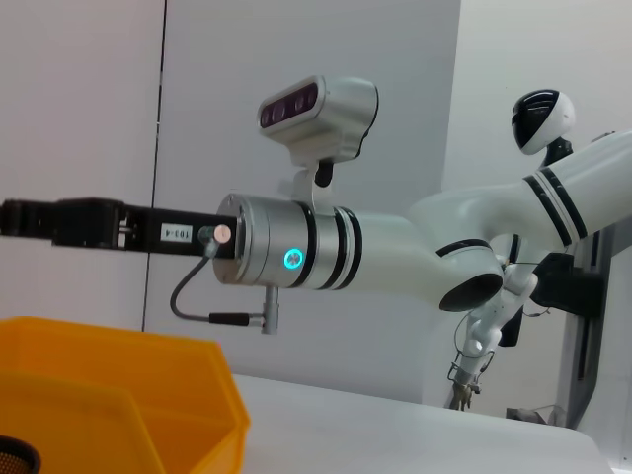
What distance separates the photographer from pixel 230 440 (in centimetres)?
43.8

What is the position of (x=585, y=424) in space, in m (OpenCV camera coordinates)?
(0.763, 0.511, 1.685)

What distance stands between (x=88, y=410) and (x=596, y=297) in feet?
5.52

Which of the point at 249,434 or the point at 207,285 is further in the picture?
the point at 207,285

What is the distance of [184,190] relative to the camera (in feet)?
2.74

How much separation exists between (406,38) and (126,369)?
52.7cm

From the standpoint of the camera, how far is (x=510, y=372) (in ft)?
7.83

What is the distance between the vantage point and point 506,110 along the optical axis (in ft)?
7.37

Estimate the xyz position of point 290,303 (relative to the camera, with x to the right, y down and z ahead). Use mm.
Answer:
(-25, 85, 802)

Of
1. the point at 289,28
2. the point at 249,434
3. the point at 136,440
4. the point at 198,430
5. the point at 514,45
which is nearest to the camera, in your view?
the point at 136,440

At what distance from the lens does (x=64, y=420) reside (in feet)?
1.18

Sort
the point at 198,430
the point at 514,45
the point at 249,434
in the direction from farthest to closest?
the point at 514,45 → the point at 249,434 → the point at 198,430

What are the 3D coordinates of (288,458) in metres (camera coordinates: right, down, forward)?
(-0.019, 0.200, 0.552)

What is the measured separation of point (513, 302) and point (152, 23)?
4.277 feet

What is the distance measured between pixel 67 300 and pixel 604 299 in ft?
4.94

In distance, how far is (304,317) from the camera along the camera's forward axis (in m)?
0.80

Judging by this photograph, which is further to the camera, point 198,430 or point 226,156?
point 226,156

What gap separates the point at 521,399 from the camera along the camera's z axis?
2.39 metres

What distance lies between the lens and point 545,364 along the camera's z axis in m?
2.37

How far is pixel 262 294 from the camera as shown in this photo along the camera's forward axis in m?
0.81

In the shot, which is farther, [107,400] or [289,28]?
[289,28]

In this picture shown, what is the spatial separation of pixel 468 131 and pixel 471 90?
168 millimetres

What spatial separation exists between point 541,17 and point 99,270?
7.202 feet
